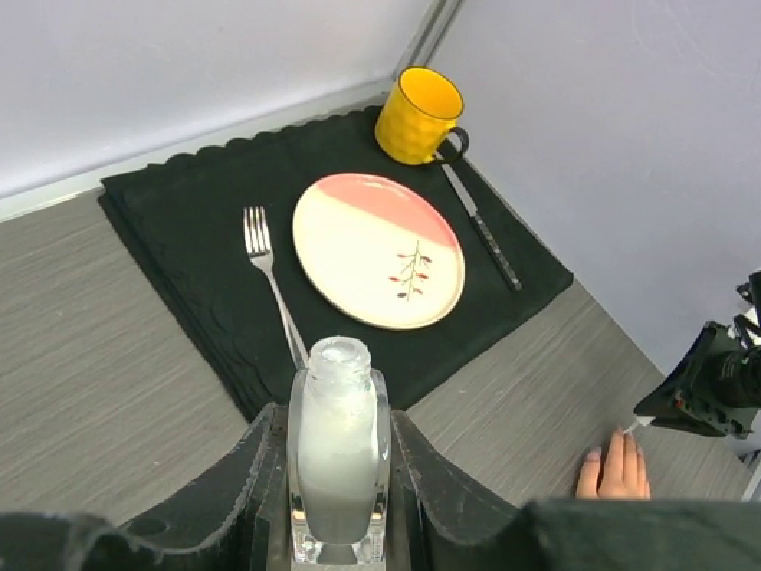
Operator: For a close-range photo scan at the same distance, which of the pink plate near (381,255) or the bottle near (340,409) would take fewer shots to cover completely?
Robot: the bottle
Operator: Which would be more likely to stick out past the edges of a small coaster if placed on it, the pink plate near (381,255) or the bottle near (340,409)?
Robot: the pink plate
